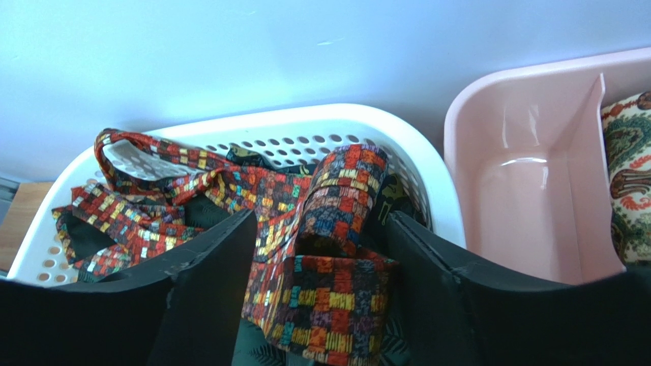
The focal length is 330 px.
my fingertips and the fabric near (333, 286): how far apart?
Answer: 3.8 cm.
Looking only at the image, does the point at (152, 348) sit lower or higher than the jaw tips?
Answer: Lower.
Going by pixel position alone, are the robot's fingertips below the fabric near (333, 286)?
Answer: No.
